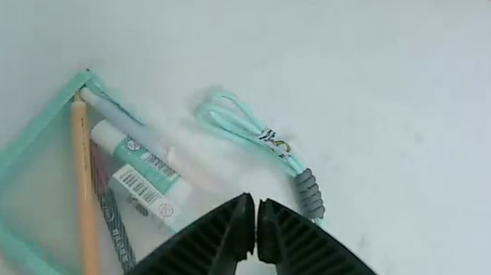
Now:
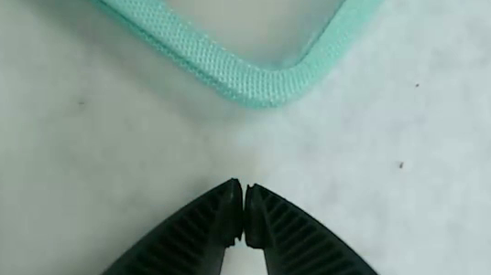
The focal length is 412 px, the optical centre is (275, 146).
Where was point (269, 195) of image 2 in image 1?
on the gripper
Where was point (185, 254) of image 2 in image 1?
on the gripper
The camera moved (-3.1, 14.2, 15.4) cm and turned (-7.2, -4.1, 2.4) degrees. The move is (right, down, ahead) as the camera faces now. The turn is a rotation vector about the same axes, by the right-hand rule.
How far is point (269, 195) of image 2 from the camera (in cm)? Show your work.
Match in image 1: it moves with the camera, so can't triangulate
Depth by eye ≈ 13.0 cm
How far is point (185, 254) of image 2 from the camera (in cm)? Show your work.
Match in image 1: it moves with the camera, so can't triangulate
Depth by eye ≈ 10.4 cm
